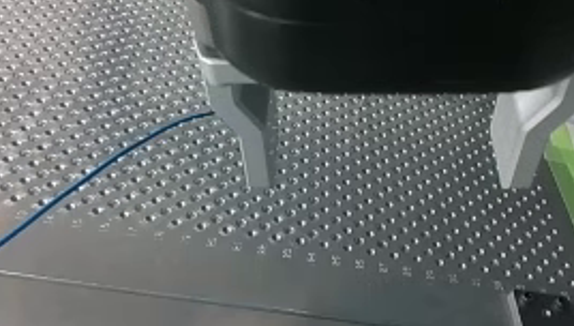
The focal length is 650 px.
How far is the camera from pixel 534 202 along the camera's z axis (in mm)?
625

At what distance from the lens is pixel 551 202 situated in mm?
630

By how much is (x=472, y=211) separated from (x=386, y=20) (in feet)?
1.770

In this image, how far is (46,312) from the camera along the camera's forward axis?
448 millimetres

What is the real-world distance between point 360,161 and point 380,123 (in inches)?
2.80

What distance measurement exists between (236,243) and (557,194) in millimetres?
338

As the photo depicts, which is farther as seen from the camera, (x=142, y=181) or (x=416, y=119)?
(x=416, y=119)

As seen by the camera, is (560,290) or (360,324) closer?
(360,324)

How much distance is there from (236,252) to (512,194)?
28.8cm

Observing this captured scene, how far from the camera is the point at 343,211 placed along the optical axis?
0.569m

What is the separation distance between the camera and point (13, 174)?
21.01 inches

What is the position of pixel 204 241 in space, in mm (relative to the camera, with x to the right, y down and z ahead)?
(-64, 61, 517)

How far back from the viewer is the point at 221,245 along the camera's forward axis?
51.6 cm

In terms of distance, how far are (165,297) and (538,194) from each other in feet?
1.247

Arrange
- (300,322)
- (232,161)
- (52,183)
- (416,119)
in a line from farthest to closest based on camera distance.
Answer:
1. (416,119)
2. (232,161)
3. (52,183)
4. (300,322)

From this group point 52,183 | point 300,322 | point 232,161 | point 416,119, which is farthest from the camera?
point 416,119

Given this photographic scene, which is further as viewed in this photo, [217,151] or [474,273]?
[217,151]

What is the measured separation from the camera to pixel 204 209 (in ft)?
1.778

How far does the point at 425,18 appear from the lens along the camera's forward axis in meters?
0.088

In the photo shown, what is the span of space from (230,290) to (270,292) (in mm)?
30

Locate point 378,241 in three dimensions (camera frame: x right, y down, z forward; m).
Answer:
(0.077, 0.067, 0.550)

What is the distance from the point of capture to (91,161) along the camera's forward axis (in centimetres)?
55.9

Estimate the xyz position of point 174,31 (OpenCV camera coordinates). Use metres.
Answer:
(-0.124, -0.147, 0.733)
